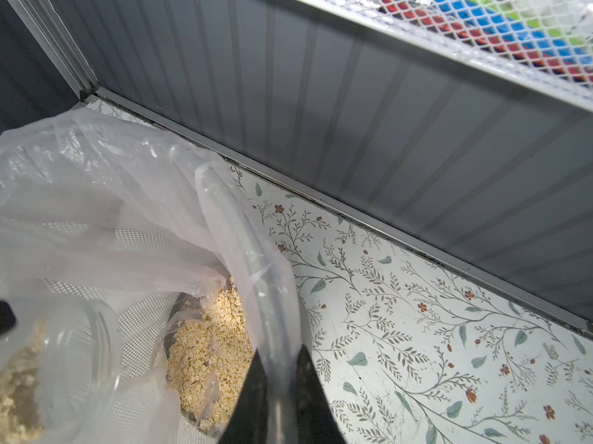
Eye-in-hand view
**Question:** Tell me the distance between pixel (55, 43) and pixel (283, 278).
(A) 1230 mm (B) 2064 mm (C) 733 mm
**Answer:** C

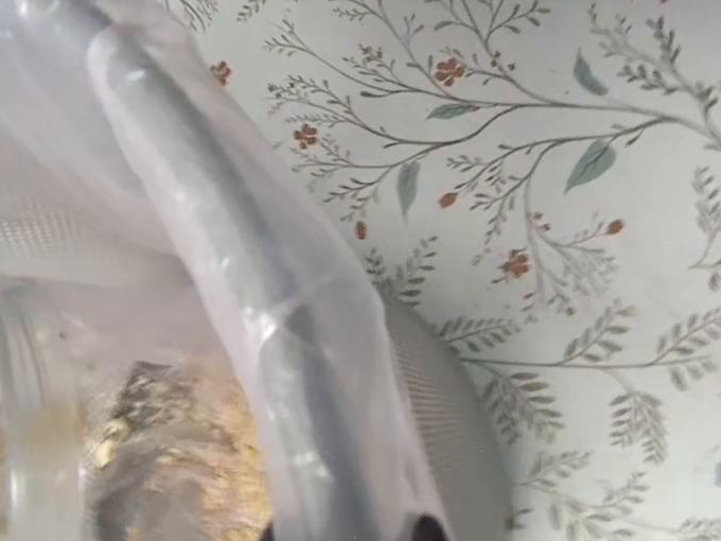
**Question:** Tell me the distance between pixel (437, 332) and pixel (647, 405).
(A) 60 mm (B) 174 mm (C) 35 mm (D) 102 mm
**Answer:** D

